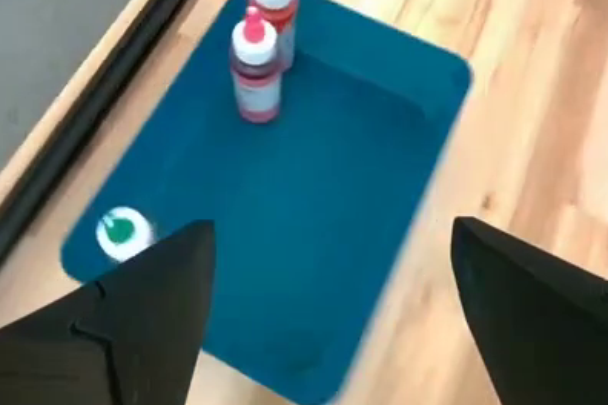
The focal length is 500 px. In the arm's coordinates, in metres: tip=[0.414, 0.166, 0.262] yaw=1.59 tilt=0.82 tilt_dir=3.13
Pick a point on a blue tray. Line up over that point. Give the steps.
Blue tray: at (307, 181)
Spot straight below the gripper: (295, 358)
Error right in the image ~ 0.009 m
Error up in the image ~ 0.128 m
Image right, in the arm's axes = (cos(yaw), sin(yaw)) = (cos(1.59), sin(1.59)) = (-0.019, 1.000)
Image up, in the arm's axes = (-sin(yaw), cos(yaw)) = (-1.000, -0.019)
Move = error right * image right + error up * image up = 0.009 * (-0.019, 1.000) + 0.128 * (-1.000, -0.019) = (-0.128, 0.007) m
New position = tip + move = (0.414, 0.166) + (-0.128, 0.007) = (0.286, 0.173) m
Distance to move = sqrt((-0.128)**2 + 0.007**2) = 0.128 m
Already lined up (within 0.02 m)? 0.128 >= 0.02, so no
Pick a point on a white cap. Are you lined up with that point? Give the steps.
White cap: at (123, 230)
Spot straight below the gripper: (295, 358)
Error right in the image ~ -0.097 m
Error up in the image ~ 0.054 m
Image right, in the arm's axes = (cos(yaw), sin(yaw)) = (cos(1.59), sin(1.59)) = (-0.019, 1.000)
Image up, in the arm's axes = (-sin(yaw), cos(yaw)) = (-1.000, -0.019)
Move = error right * image right + error up * image up = -0.097 * (-0.019, 1.000) + 0.054 * (-1.000, -0.019) = (-0.052, -0.098) m
New position = tip + move = (0.414, 0.166) + (-0.052, -0.098) = (0.362, 0.068) m
Distance to move = sqrt((-0.052)**2 + (-0.098)**2) = 0.111 m
Lined up (within 0.02 m)? 0.111 >= 0.02, so no
